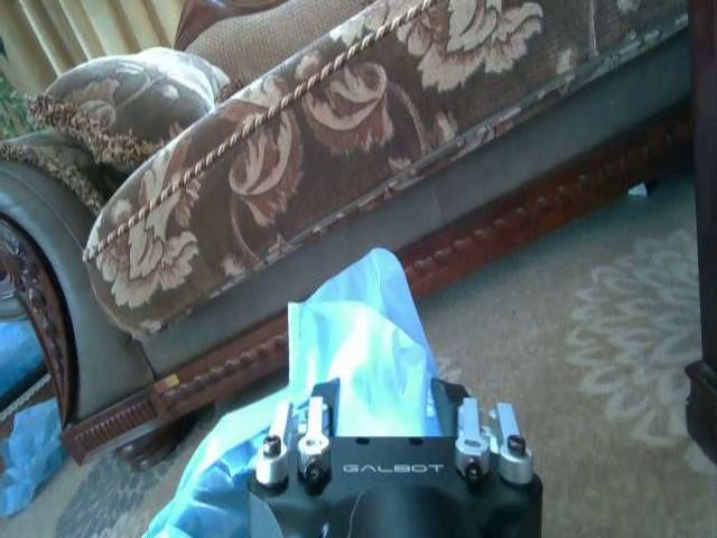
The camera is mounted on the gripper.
Distance of the spot at pixel x=132, y=52 from camera < 1000 millimetres?
Options: Yes | No
No

How much is the distance from the spot at pixel x=570, y=314 to the spot at pixel x=215, y=82?
Options: 1166 millimetres | 591 millimetres
1166 millimetres

Camera-to-spot at pixel x=504, y=155 range?
Options: 1763 millimetres | 403 millimetres | 659 millimetres | 1078 millimetres
659 millimetres

Is the spot at pixel x=629, y=502 less than 300 millimetres away from where the picture was taken?
Options: Yes | No
No

